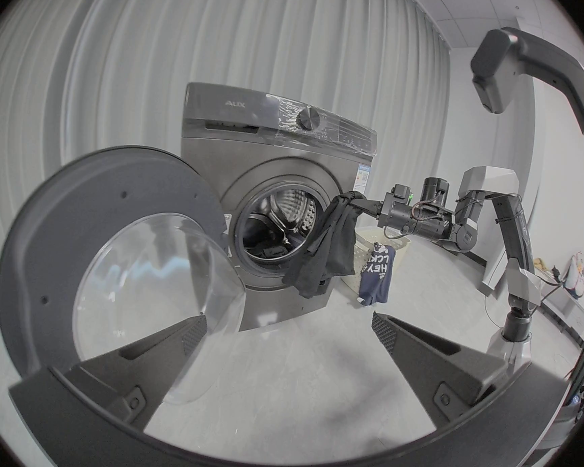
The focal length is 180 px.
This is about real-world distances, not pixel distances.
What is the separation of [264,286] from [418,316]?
0.964m

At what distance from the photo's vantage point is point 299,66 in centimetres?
73.0

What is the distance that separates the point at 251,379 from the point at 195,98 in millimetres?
828

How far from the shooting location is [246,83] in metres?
0.668

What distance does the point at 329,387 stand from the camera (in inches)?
20.14

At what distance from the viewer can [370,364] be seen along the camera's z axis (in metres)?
0.604

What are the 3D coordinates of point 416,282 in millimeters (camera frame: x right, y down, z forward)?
(984, 395, 1196)

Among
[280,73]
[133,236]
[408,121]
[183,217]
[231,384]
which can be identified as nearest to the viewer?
[133,236]

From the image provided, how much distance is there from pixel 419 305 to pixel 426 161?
5.627 feet

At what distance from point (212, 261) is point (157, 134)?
781 millimetres

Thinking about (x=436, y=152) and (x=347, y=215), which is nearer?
(x=347, y=215)

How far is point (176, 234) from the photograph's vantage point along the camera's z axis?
21.4cm

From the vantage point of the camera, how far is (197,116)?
0.935ft

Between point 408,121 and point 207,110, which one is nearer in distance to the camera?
point 207,110

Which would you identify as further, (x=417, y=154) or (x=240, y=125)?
(x=417, y=154)

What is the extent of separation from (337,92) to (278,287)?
45.82 inches

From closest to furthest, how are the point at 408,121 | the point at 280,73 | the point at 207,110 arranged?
the point at 207,110 → the point at 280,73 → the point at 408,121

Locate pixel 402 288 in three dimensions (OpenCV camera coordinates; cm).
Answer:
(79.2, 39.7, 111.7)

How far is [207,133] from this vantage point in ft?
1.050

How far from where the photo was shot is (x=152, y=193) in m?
0.173

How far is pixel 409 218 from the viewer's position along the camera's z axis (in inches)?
12.76

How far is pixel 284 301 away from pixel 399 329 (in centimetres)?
65.5

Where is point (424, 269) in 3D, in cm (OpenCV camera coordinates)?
(125.4, 34.2, 141.8)
